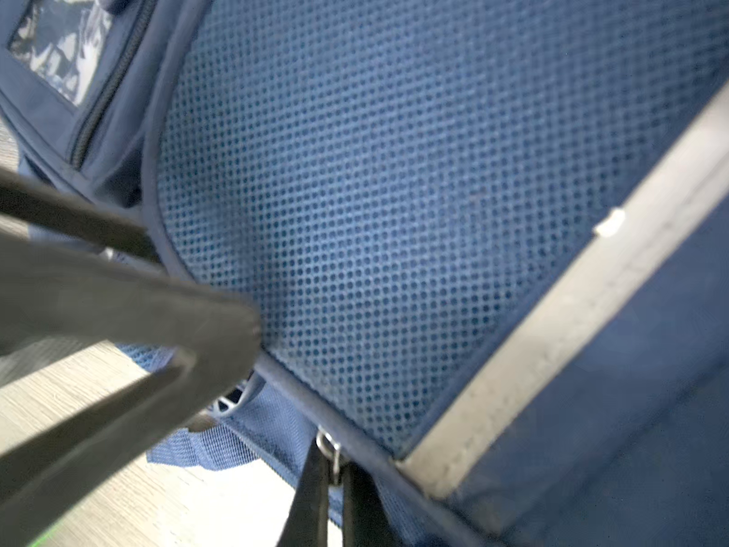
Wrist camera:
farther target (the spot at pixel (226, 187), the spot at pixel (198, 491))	the spot at pixel (198, 491)
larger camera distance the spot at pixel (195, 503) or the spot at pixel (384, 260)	the spot at pixel (195, 503)
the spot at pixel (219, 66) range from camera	3 inches
